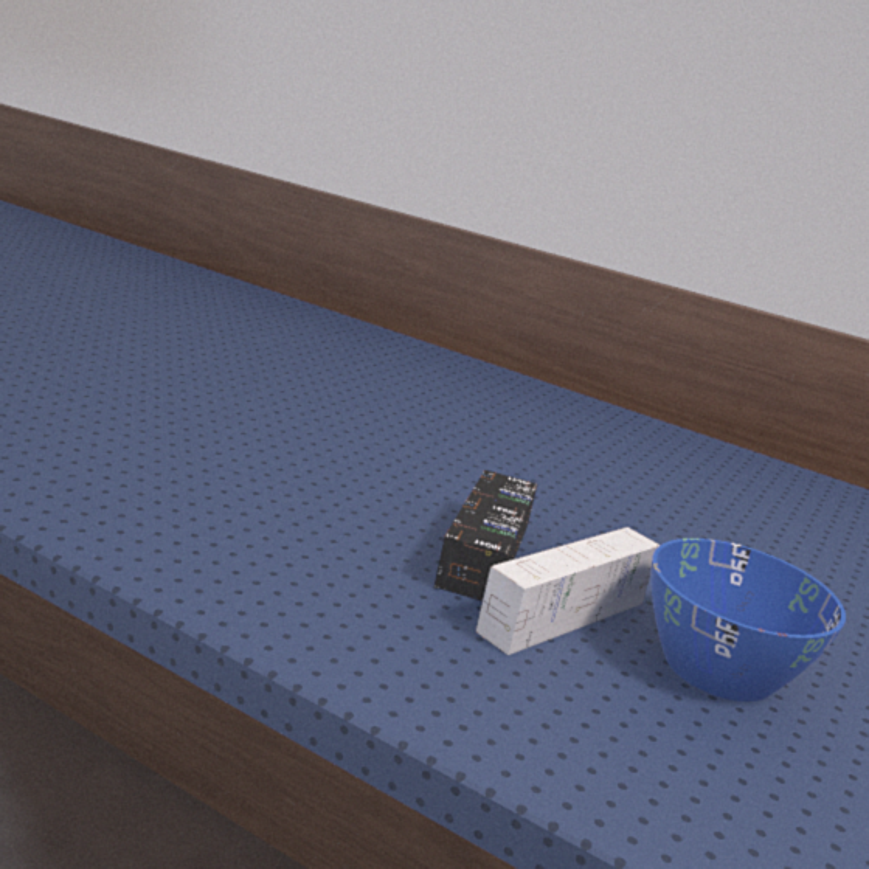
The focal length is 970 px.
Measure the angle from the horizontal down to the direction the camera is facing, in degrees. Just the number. 20
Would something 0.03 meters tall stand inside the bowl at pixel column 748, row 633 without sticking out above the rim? yes
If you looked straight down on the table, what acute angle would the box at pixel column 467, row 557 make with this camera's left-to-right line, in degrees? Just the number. 76
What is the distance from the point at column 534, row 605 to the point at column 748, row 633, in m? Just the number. 0.11
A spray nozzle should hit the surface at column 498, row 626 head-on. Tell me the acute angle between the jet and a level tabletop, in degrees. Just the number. 0
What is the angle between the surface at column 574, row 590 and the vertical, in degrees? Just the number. 0
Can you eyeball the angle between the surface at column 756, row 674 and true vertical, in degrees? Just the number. 23
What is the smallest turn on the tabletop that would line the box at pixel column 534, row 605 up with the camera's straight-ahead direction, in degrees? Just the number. 44
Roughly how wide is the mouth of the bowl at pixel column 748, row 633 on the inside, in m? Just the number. 0.10
